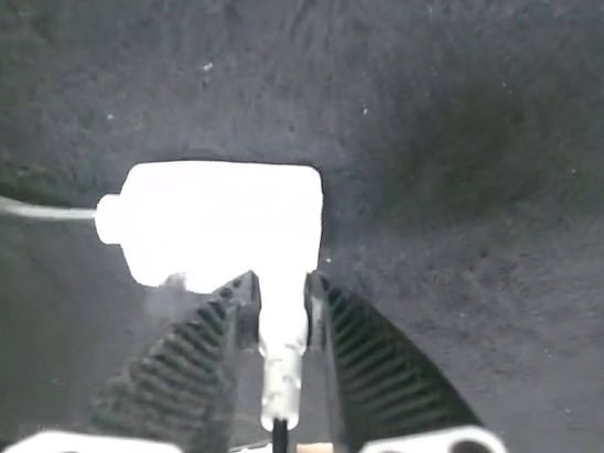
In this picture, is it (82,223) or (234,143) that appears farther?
(82,223)

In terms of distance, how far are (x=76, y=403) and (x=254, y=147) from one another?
165mm

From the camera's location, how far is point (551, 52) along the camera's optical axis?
100 millimetres

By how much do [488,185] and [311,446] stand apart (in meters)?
0.162

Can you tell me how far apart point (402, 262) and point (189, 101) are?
0.074 metres

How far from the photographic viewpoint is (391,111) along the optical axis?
0.366ft

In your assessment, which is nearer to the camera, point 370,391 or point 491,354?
point 370,391

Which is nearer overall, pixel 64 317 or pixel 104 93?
pixel 104 93

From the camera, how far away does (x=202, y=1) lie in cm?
9.8

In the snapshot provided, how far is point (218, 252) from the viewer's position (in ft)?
0.427

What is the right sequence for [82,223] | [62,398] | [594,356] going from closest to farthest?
[82,223], [594,356], [62,398]

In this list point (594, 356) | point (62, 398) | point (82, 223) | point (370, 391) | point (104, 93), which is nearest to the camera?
point (370, 391)

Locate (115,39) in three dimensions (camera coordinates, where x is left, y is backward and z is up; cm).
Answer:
(3.9, -10.5, 3.9)

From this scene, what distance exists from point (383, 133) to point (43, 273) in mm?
116

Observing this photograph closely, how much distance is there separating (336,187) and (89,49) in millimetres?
64

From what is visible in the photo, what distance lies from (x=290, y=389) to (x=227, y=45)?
0.247 feet

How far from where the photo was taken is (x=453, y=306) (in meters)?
0.157

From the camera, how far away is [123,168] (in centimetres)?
12.9

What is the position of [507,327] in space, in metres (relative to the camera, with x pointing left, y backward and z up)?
(-0.067, -0.162, -0.033)

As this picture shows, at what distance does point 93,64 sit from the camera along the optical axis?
110mm

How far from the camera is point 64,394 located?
0.712 feet

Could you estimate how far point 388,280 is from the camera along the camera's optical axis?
15.1cm

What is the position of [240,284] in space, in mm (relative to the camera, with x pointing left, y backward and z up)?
(15, -125, -15)
